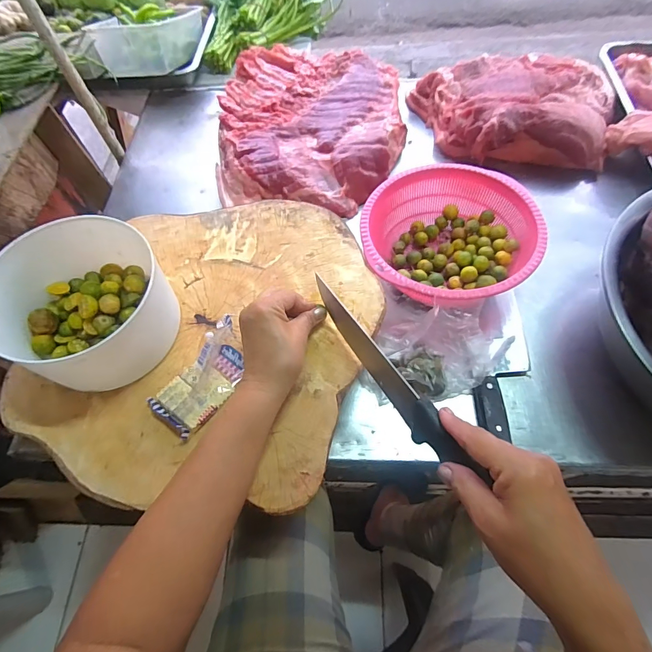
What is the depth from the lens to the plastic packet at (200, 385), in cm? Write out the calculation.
Opposite edges: (232, 319), (150, 411)
Real size parallel to the image plane ≈ 12.9 cm
Apparent size = sqrt((232 - 150)^2 + (411 - 319)^2) = 123 px
Focal length ≈ 390 px
Distance from the camera = focal length * real size / apparent size = 390 * 12.9 / 123 = 40.9 cm
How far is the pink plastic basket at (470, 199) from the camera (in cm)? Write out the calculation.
Opposite edges: (359, 234), (547, 234)
Real size parallel to the image plane ≈ 26.8 cm
Apparent size = 547 - 359 = 188 px
Distance from the camera = focal length * real size / apparent size = 390 * 26.8 / 188 = 55.6 cm
